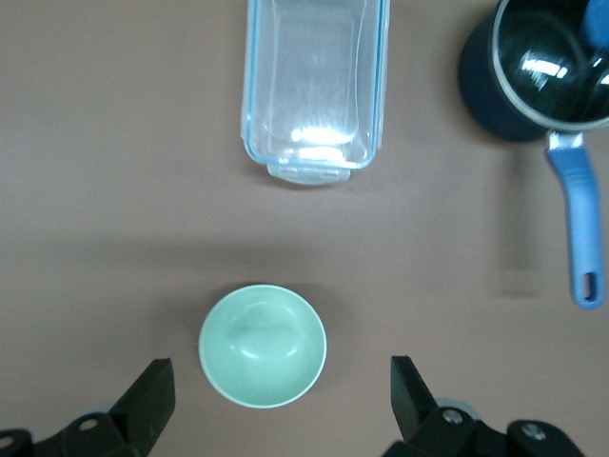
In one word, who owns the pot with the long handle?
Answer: Unknown
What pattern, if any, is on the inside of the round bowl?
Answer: The inside of the bowl is a plain mint green with no pattern.
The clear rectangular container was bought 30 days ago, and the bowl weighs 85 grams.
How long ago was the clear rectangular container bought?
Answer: The clear rectangular container was bought 30 days ago.
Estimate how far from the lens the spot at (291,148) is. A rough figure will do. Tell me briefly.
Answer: The camera depth at the spot at (291,148) is 397mm.
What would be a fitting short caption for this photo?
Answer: Kitchenware in front of a robot gripper
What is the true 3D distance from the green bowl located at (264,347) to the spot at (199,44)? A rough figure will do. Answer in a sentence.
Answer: The vector from the green bowl located at (264,347) to the spot at (199,44) has a length of 362mm.
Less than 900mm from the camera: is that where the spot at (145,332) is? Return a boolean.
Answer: True
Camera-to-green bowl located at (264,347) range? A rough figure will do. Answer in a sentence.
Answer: The distance from the camera to the green bowl located at (264,347) is 438mm.
